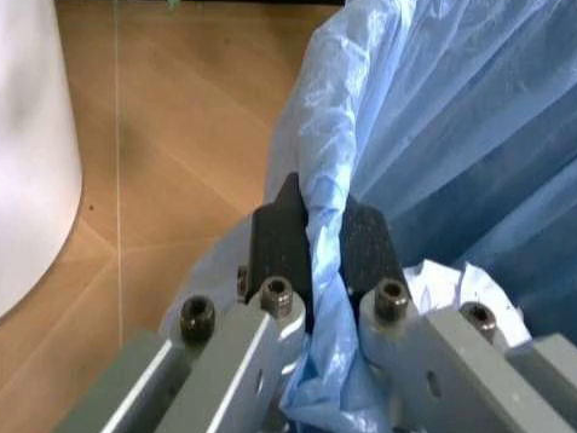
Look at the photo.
Give the range difference of the spot at pixel (153, 149) relative to the spot at pixel (282, 282).

About 19.9 inches.

I want to know how far the spot at pixel (465, 0) is from the camera.

About 6.1 inches.

From where this photo was taken, how far away is the spot at pixel (251, 292)?

About 3.8 inches.

Does the camera see the spot at pixel (361, 173) from a shorter distance than the spot at pixel (541, 249)? Yes or no?

Yes.

Is the spot at pixel (351, 260) nearer than 6 inches to the camera or not? Yes or no?

Yes.

